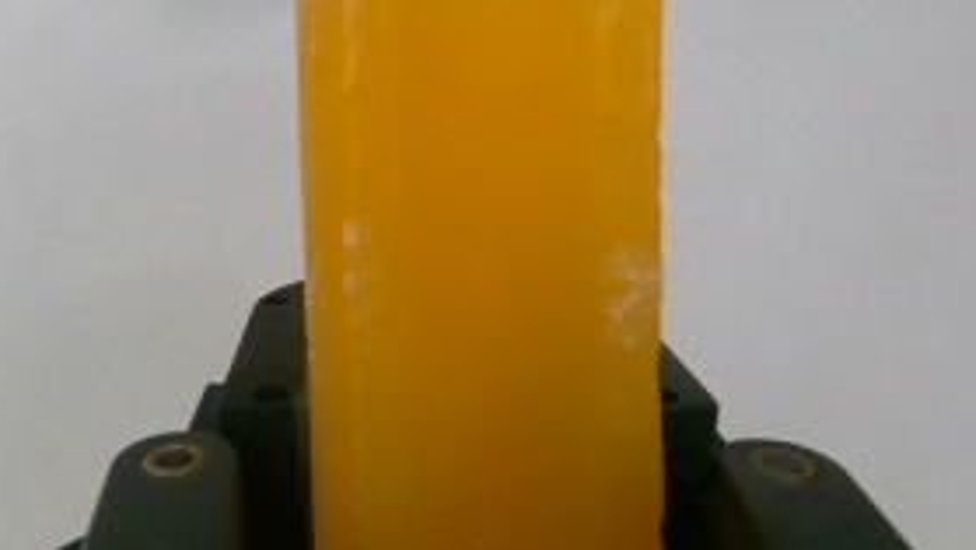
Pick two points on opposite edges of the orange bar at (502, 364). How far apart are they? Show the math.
Real span ≈ 3.3 cm
Endpoints: (313, 364), (655, 364)
Span in the image = 655 − 313 = 342 px
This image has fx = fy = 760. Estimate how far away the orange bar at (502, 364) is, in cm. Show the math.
Distance = focal length × real span ÷ span in the image = 760 × 3.3 ÷ 342 = 7.3 cm
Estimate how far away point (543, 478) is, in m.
0.073
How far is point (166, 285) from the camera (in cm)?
19.9
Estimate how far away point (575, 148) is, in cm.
7.0
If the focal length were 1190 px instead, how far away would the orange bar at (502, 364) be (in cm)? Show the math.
Distance = focal length × real span ÷ span in the image = 1190 × 3.3 ÷ 342 = 11.5 cm
